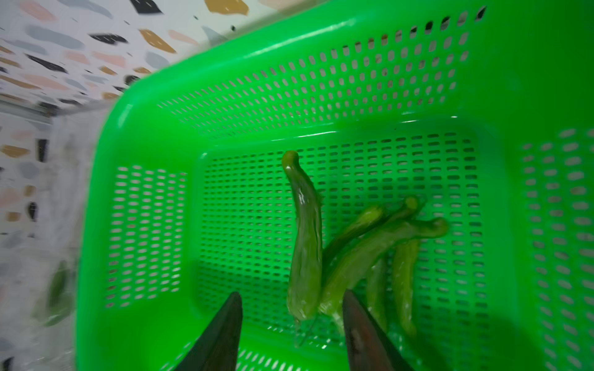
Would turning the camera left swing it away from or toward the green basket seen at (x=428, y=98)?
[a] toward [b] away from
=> [b]
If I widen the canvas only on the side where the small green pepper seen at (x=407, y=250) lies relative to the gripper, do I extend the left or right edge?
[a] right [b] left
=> [a]
